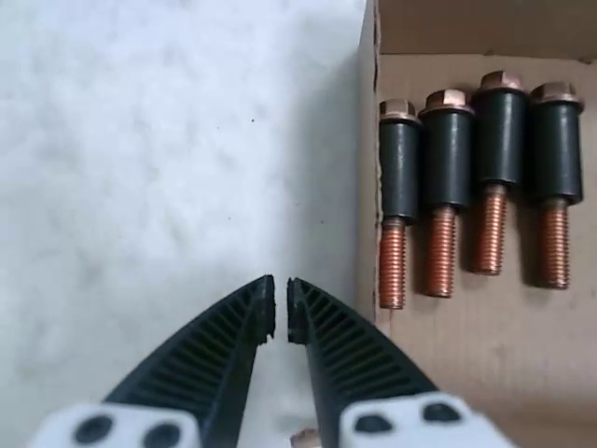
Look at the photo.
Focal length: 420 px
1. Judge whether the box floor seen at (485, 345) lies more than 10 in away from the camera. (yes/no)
no
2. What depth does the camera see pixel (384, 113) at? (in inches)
7.3 in
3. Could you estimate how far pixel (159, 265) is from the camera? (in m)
0.199 m
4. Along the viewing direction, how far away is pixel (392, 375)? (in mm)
90 mm
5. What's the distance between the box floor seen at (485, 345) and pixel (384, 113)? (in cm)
11.4 cm
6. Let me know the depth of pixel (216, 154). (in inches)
8.2 in
